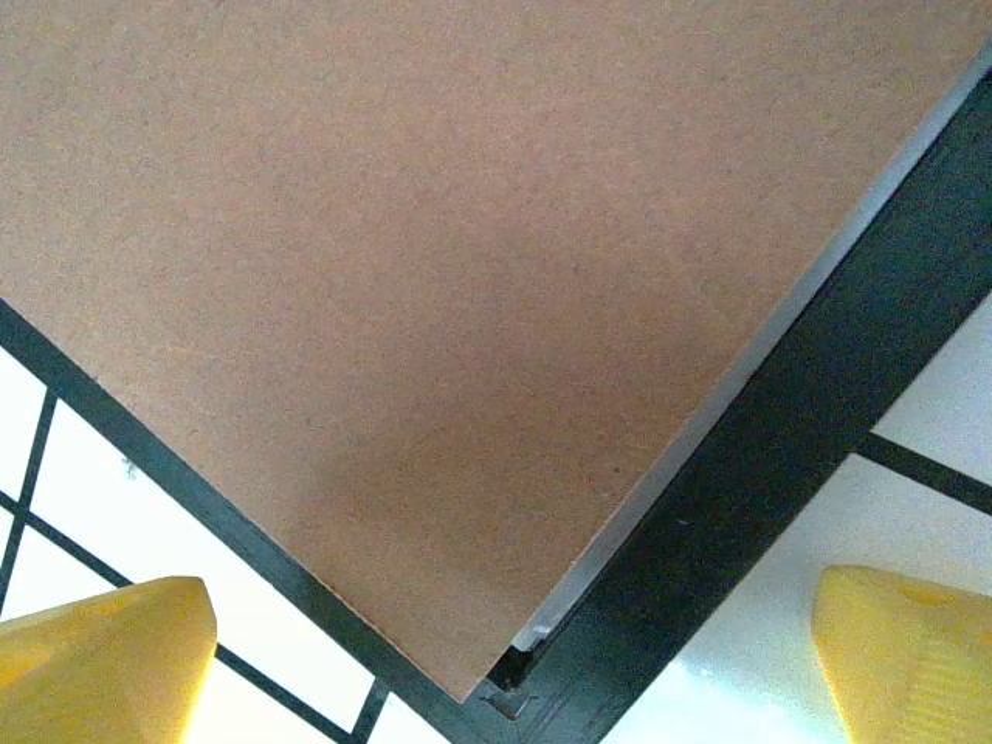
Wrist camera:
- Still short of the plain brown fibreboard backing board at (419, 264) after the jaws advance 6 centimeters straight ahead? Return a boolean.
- false
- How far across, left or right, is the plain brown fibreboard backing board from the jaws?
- 1.4 centimeters to the left
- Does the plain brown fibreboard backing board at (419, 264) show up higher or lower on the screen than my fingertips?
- higher
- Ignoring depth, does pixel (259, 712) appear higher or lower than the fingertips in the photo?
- lower
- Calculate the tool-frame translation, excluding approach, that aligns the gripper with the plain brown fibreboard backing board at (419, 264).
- 1.4 centimeters to the left, 4.5 centimeters up
